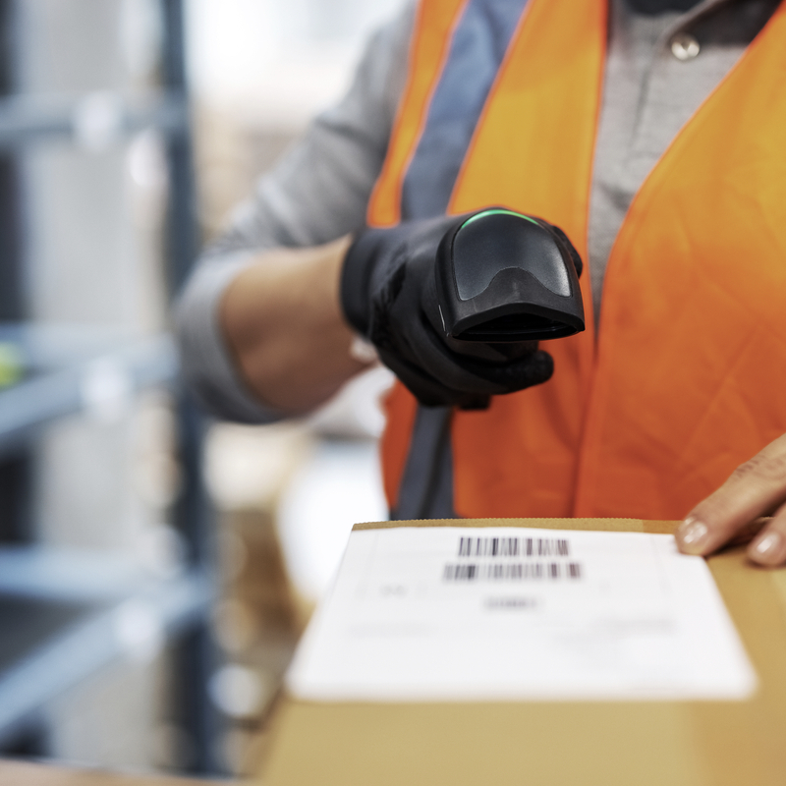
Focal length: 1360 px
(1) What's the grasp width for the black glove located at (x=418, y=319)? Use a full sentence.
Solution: The real width of the black glove located at (x=418, y=319) is roughly 4.2 inches.
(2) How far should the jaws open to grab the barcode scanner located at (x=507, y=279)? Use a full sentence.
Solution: The barcode scanner located at (x=507, y=279) measures 2.9 inches across.
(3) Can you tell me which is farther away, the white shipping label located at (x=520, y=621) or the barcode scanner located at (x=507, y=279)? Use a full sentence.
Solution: Depth comparison of the white shipping label located at (x=520, y=621) and the barcode scanner located at (x=507, y=279): the farther is the barcode scanner.
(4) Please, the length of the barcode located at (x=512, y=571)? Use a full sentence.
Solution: The object referred to as the barcode located at (x=512, y=571) is roughly 2.4 inches long.
